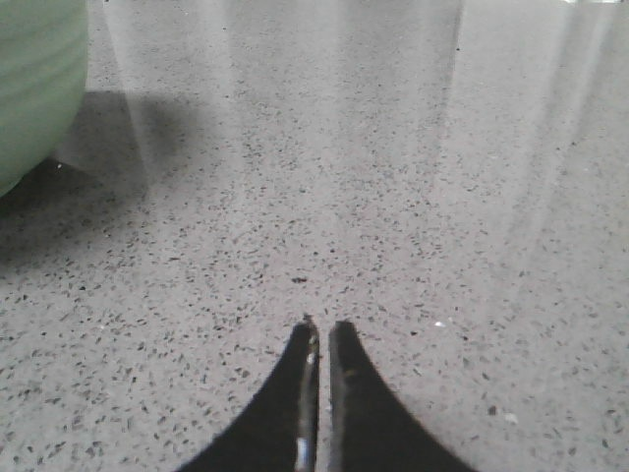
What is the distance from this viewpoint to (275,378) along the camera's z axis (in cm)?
8.8

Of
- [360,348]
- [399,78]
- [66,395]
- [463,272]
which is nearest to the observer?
[360,348]

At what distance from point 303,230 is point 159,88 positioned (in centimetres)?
20.4

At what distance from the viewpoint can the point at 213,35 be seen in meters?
0.459

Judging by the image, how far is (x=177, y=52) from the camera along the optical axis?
41.9 cm

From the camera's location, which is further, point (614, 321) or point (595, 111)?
point (595, 111)

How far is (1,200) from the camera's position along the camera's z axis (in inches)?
9.30

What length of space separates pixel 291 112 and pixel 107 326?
0.193 m

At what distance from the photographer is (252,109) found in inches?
12.73

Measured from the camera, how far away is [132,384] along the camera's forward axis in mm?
152

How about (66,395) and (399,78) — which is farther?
(399,78)

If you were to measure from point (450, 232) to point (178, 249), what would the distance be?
0.390ft

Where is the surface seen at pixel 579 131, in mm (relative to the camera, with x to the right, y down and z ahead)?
(157, -57, 292)

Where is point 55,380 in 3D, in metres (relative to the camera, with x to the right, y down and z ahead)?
(-0.083, 0.049, 0.154)

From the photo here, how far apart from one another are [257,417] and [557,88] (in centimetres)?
34.8

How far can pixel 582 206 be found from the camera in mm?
229

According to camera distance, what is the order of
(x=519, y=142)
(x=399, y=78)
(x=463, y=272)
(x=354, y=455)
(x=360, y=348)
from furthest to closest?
(x=399, y=78) → (x=519, y=142) → (x=463, y=272) → (x=360, y=348) → (x=354, y=455)

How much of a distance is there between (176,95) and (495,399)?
287mm

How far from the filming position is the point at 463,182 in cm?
24.7

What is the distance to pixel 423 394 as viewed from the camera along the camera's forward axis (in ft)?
0.486

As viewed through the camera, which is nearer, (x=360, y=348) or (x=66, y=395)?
(x=360, y=348)

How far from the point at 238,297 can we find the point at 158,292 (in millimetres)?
31

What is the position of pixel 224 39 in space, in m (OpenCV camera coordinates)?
(-0.087, -0.173, 0.450)
